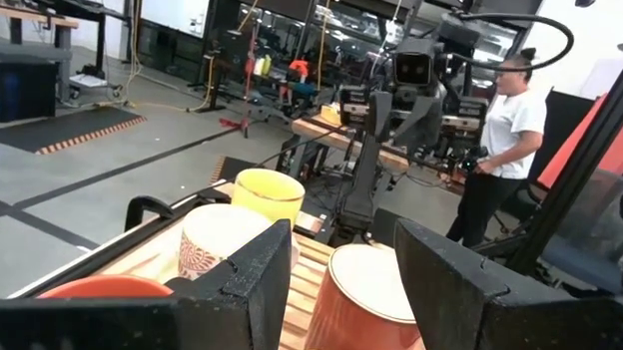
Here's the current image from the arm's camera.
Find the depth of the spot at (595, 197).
From the lens, the spot at (595, 197) is about 2.74 m away.
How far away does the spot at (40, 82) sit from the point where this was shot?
The z-distance from the camera to the spot at (40, 82) is 3.18 m.
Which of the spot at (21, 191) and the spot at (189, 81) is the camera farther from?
Of the two, the spot at (21, 191) and the spot at (189, 81), the farther is the spot at (189, 81).
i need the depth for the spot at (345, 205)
Measured from the camera, the spot at (345, 205) is 0.73 m away.
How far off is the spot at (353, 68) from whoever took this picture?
Seen from the camera, the spot at (353, 68) lies at a depth of 5.20 m.
